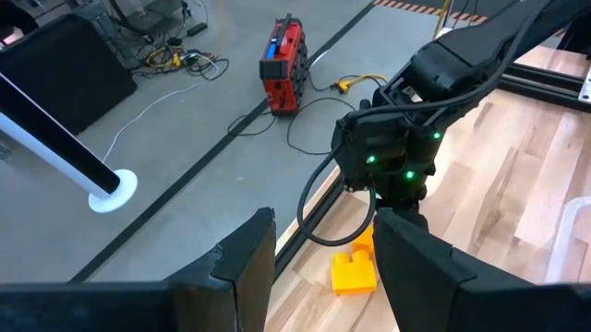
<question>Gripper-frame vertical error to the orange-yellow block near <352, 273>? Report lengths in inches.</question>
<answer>The gripper should go 9.6 inches down.</answer>
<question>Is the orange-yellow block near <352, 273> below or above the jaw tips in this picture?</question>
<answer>In the picture, the orange-yellow block near <352, 273> is below the jaw tips.</answer>
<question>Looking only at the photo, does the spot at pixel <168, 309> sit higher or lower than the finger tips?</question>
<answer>In the photo, the spot at pixel <168, 309> appears lower than the finger tips.</answer>
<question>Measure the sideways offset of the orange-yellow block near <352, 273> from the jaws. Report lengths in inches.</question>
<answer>About 2.7 inches to the right.</answer>
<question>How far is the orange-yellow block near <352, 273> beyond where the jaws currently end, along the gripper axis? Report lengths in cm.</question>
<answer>27.0 centimetres along the approach axis.</answer>
